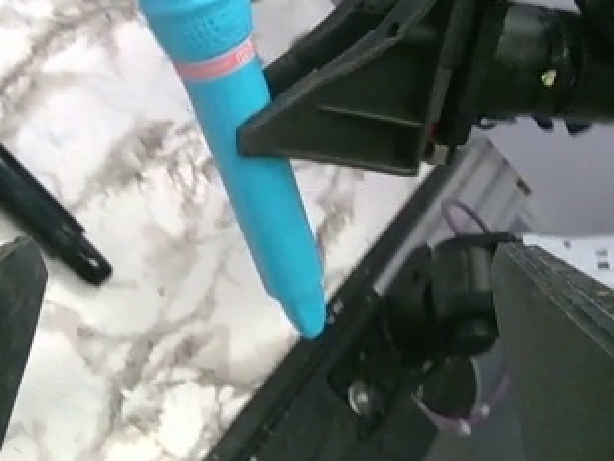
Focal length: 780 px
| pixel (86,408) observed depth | 21.1in. |
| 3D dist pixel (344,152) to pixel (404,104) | 1.3in. |
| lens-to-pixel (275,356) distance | 25.2in. |
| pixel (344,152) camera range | 13.8in. |
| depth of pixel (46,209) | 21.2in. |
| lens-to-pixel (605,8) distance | 13.6in. |
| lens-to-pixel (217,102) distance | 13.0in. |
